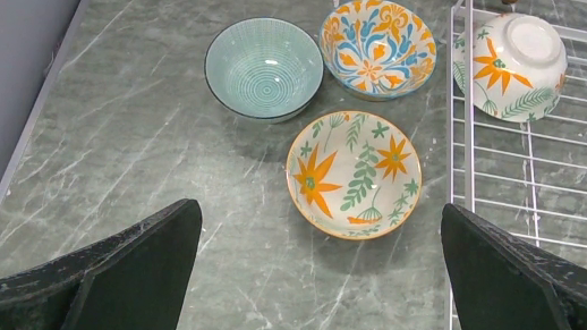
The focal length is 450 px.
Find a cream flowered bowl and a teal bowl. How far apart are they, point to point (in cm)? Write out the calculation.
Cream flowered bowl: at (352, 166), depth ≈ 43.9 cm
Teal bowl: at (264, 66), depth ≈ 44.9 cm
Difference across the image ≈ 13.4 cm
Depth difference = 44.9 - 43.9 = 1.0 cm
Total distance = √(difference across the image² + depth difference²) = √(13.4² + 1.0²) = 13.4 cm
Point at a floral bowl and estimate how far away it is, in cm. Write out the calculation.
Location: (377, 47)
Edge pixels: (322, 49), (435, 49)
Size in pixels = 435 - 322 = 113 px
True size ≈ 11.7 cm
Distance = focal length · true size / size in pixels = 450 · 11.7 / 113 = 46.6 cm
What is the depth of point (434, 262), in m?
0.422
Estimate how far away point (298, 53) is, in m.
0.442
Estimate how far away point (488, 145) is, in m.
0.478
